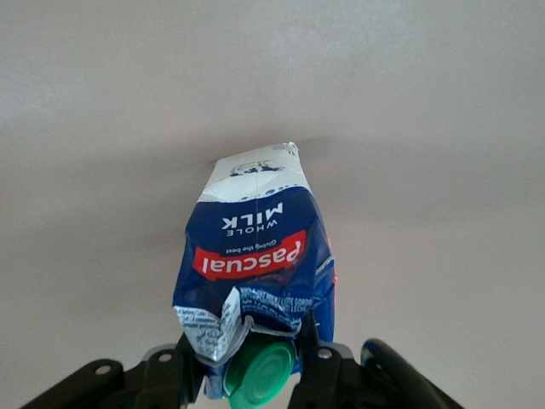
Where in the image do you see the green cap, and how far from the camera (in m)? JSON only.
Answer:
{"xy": [260, 371], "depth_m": 0.139}

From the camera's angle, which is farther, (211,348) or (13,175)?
(13,175)

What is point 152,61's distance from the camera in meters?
0.309

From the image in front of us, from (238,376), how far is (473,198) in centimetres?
32.4

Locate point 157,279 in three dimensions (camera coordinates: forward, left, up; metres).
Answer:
(0.392, 0.139, -0.087)

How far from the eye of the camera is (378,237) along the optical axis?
0.368m

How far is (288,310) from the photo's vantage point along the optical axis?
0.130 metres

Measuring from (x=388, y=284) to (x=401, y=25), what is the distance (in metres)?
0.273

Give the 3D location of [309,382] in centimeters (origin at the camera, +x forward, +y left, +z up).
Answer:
(9.5, -1.0, -5.1)

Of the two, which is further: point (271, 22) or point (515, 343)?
point (515, 343)

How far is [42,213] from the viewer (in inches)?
14.33

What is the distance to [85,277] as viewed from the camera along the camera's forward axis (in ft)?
1.287

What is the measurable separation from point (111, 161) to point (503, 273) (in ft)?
1.504

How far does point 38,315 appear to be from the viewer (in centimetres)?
41.3

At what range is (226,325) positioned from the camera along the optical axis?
12.6 cm

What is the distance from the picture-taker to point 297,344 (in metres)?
0.136

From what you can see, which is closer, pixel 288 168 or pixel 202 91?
pixel 288 168

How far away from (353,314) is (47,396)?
0.360 metres

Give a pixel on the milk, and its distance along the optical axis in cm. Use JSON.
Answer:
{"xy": [256, 247], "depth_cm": 15.7}
